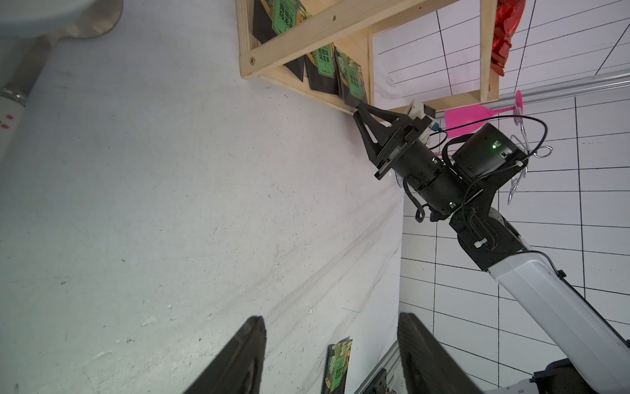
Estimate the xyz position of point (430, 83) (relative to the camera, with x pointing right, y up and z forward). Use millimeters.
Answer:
(310, 316, 654)

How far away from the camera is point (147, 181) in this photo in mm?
164

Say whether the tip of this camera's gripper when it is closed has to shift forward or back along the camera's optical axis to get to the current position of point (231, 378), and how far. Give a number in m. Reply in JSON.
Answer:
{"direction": "back", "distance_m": 0.034}

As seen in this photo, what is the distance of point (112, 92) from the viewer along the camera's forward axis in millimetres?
147

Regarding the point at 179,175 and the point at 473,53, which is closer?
the point at 179,175

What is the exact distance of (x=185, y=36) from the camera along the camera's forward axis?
18.4 cm

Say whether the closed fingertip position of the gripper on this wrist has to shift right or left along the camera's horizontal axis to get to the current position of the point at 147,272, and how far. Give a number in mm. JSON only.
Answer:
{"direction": "left", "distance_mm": 133}

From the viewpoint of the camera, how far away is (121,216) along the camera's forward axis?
0.152 metres

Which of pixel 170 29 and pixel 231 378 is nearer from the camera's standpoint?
pixel 231 378

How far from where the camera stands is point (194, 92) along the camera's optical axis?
19.1 cm

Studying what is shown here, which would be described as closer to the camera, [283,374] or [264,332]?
[264,332]

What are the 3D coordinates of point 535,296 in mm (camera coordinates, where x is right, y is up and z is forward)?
(237, -104, 249)

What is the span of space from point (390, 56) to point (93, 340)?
68.4 centimetres

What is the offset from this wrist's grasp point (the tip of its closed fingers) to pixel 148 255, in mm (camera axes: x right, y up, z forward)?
(-133, 10, 70)

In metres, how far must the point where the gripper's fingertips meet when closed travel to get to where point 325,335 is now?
0.309

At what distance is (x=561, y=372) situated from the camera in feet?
0.858

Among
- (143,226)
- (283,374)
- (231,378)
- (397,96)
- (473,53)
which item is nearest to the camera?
(231,378)

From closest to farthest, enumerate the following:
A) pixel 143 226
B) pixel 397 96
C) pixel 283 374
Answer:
pixel 143 226 < pixel 283 374 < pixel 397 96

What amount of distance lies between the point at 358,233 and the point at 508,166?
27.8 cm

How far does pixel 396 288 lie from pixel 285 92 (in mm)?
633

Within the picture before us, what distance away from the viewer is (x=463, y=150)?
26.2cm

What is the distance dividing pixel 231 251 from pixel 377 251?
0.410 meters

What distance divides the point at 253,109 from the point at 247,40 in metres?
0.060

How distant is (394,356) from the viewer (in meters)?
0.068

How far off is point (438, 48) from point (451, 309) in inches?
26.81

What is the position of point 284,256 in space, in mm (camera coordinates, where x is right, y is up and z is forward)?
(-52, -70, 283)

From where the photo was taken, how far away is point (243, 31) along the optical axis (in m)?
0.220
